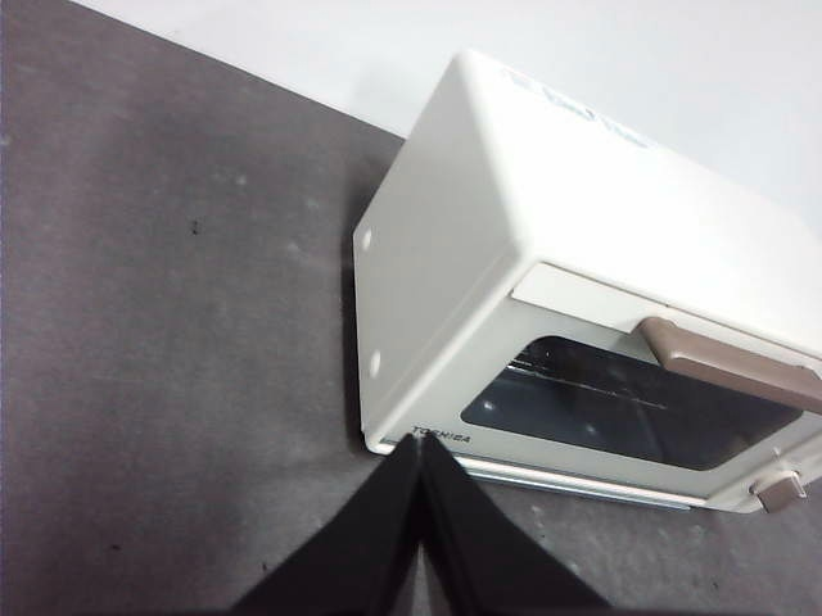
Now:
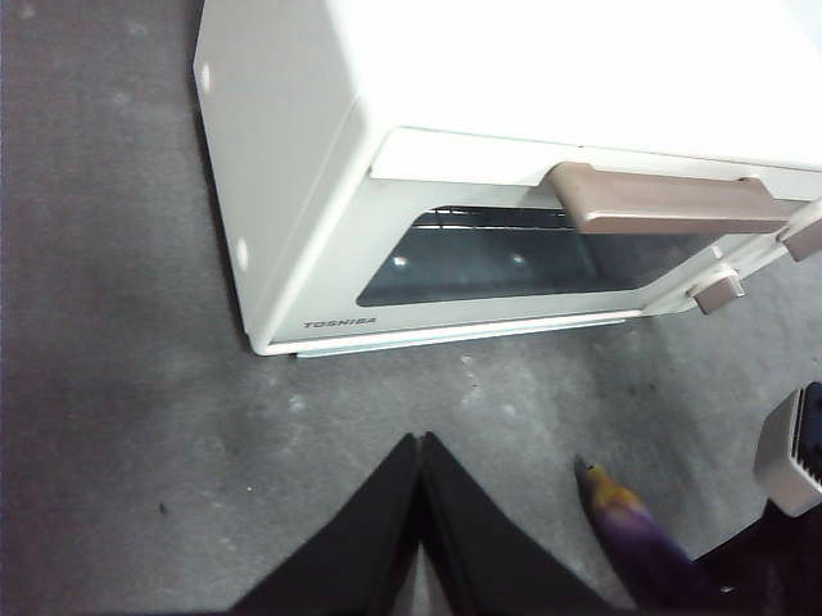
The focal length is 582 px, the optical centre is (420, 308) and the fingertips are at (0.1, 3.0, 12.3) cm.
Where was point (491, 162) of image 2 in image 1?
[598, 304]
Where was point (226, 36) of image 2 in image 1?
[396, 210]
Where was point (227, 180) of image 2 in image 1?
[368, 311]
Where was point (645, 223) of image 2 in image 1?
[718, 373]
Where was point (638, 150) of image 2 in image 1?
[712, 320]
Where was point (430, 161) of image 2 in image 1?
[555, 293]
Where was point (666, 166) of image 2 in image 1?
[734, 339]
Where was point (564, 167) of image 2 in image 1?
[653, 320]
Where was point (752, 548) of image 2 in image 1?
out of view
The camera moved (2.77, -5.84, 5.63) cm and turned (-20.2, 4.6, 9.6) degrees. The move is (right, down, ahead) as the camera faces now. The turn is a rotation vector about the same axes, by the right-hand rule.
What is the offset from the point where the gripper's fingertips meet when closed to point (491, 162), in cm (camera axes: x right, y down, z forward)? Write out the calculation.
Match in image 1: (598, 304)
Lens distortion: small
With the camera's turn undone = (598, 304) rotated by (20.2, -4.6, -9.6) degrees = (538, 64)
Disparity in y = 64 - 162 = -98 px
Pixels from centre = 64 - 308 = -244 px
Depth = (focal length * move down - pixels from centre * move ahead) / disparity = (582 * (-5.84) - (-244) * 5.63) / (-98) = (-3398.88 - (-1373.72)) / (-98) = -2025.16 / (-98) = 20.7 cm
Right of the camera = (x - centre x) * depth / focal length = (491 - 420) * 20.7 / 582 = 2.5 cm
Down from the camera = (y - centre y) * depth / focal length = (162 - 308) * 20.7 / 582 = -5.2 cm
Offset = (right, down, depth) - fingertips = (2.5, -5.2, 20.7) - (0.1, 3.0, 12.3) = (2.4, -8.2, 8.4) cm
Between the fingers? no
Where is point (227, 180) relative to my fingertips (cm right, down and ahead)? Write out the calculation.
Match in image 1: (368, 311)
Lens distortion: small
With the camera's turn undone = (368, 311) rotated by (20.2, -4.6, -9.6) degrees = (299, 111)
Disparity in x = 299 - 227 = 72 px
Pixels from centre = 299 - 420 = -121 px
Depth = (focal length * move right - pixels from centre * move ahead) / disparity = (582 * 2.77 - (-121) * 5.63) / 72 = (1612.14 - (-681.23)) / 72 = 2293.37 / 72 = 31.9 cm
Right of the camera = (x - centre x) * depth / focal length = (227 - 420) * 31.9 / 582 = -10.6 cm
Down from the camera = (y - centre y) * depth / focal length = (180 - 308) * 31.9 / 582 = -7.0 cm
Offset = (right, down, depth) - fingertips = (-10.6, -7.0, 31.9) - (0.1, 3.0, 12.3) = (-10.7, -10.0, 19.6) cm
Between the fingers? no
